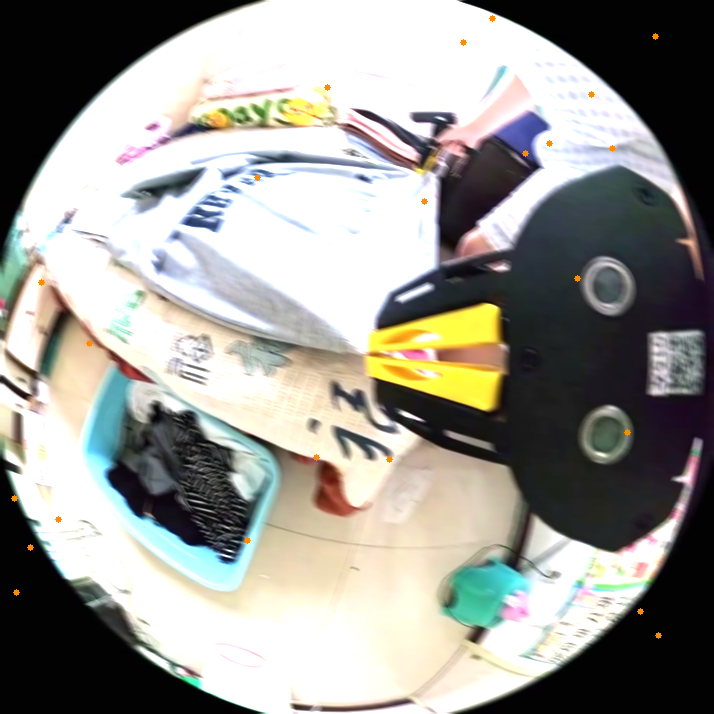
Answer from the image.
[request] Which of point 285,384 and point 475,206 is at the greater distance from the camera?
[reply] point 475,206
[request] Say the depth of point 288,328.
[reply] 0.216m
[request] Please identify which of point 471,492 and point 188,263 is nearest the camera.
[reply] point 188,263
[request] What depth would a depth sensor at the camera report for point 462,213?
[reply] 1.029m
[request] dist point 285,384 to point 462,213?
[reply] 1.398m
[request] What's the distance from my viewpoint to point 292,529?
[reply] 0.490m
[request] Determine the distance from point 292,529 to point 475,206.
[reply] 1.741m
